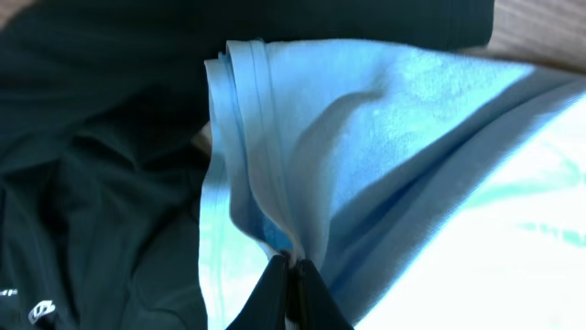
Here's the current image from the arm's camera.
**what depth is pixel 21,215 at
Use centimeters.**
19.6 cm

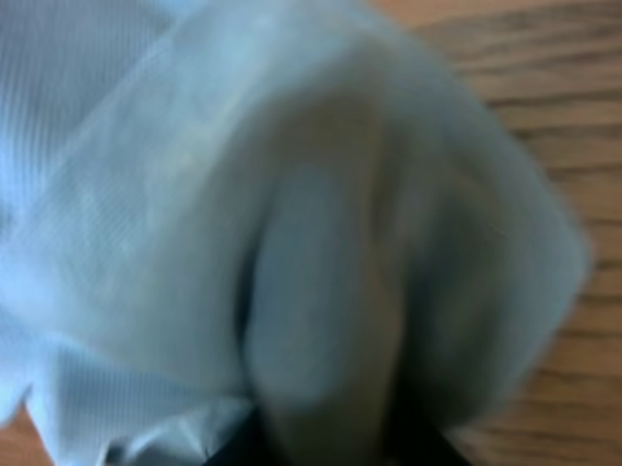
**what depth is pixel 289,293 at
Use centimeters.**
8.9 cm

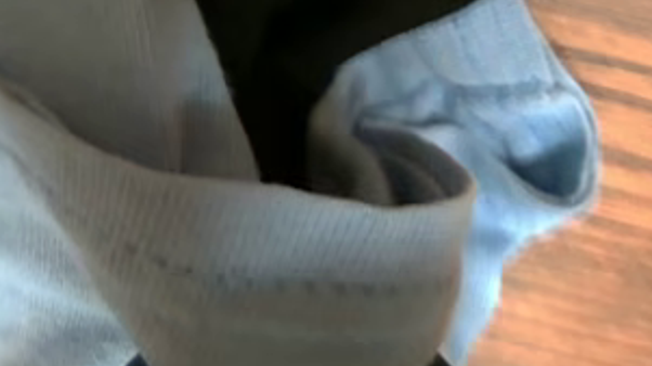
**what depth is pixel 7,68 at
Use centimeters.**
8.5 cm

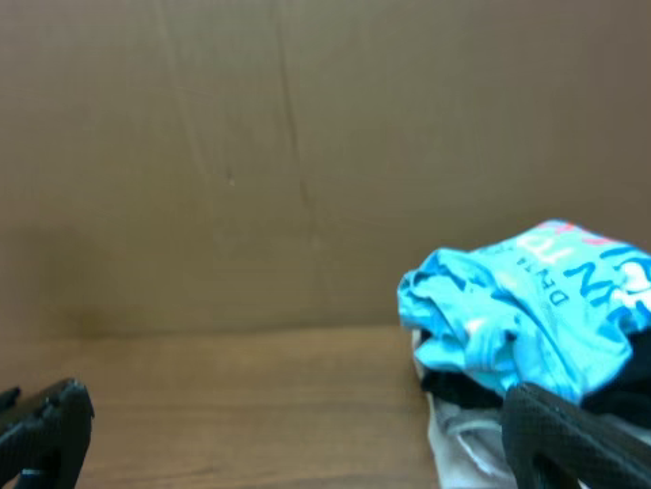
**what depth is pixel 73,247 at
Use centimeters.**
67.8 cm

